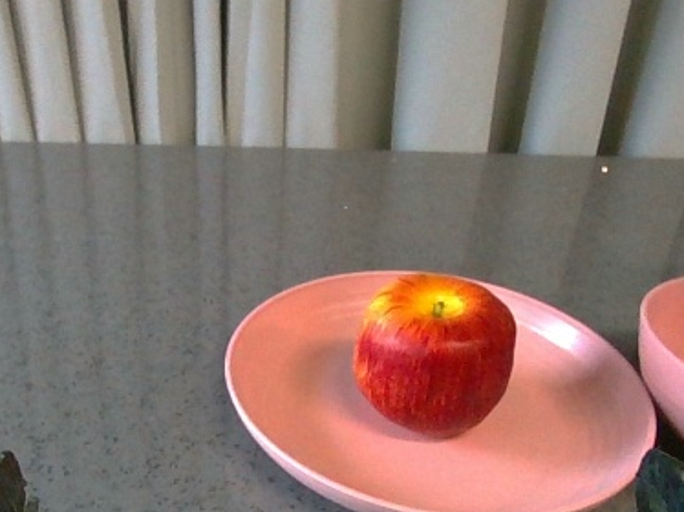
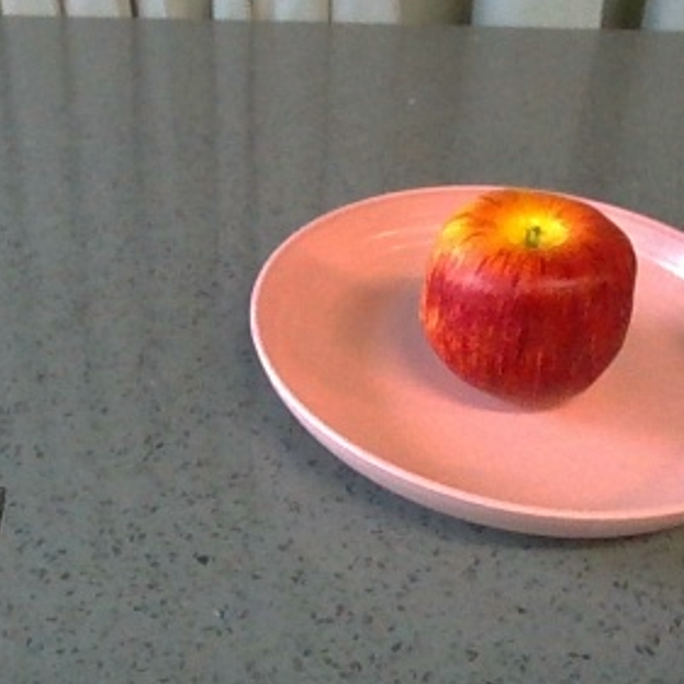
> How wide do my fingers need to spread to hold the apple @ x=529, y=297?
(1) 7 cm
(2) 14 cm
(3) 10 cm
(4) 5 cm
(1)
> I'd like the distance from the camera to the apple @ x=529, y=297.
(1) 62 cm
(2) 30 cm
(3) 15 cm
(2)
